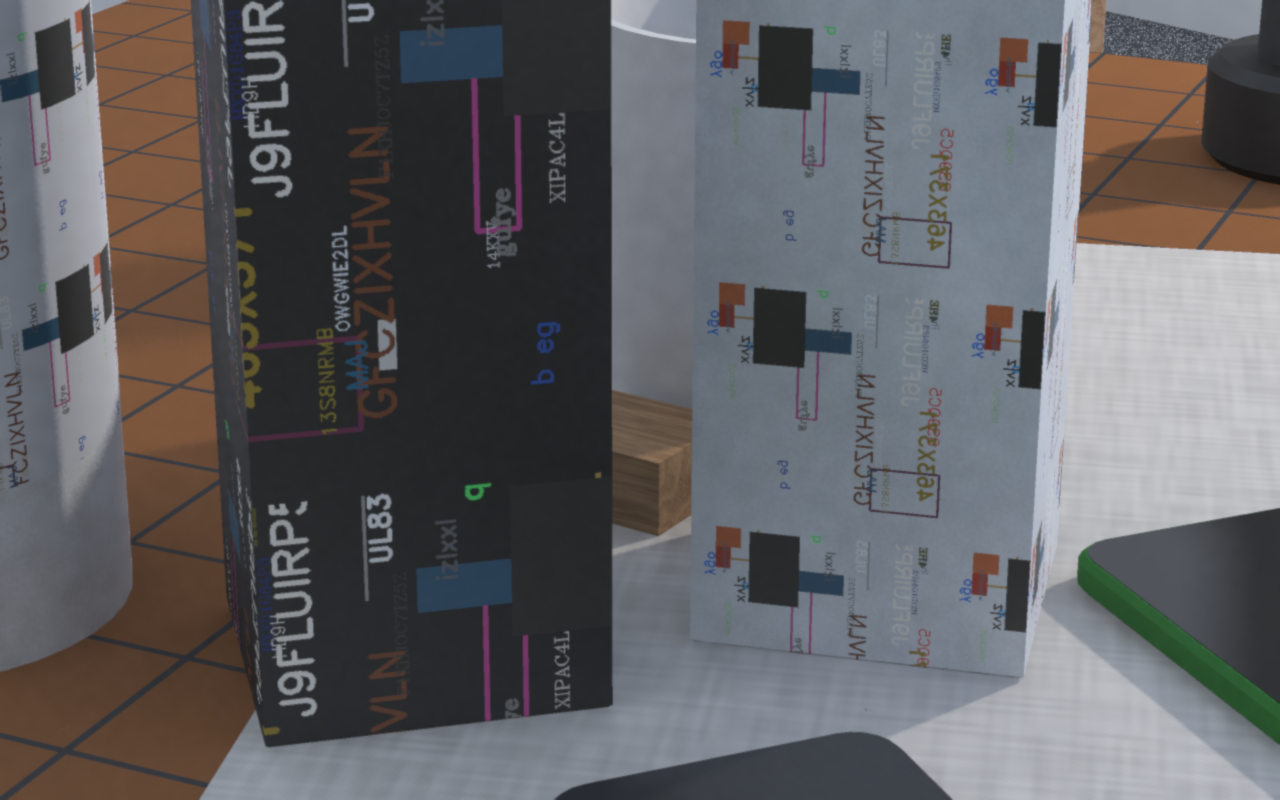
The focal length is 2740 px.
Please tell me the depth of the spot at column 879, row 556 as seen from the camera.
561 mm.
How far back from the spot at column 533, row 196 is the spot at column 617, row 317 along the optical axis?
156 mm.
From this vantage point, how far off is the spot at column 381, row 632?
532 mm.
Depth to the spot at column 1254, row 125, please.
878 mm.
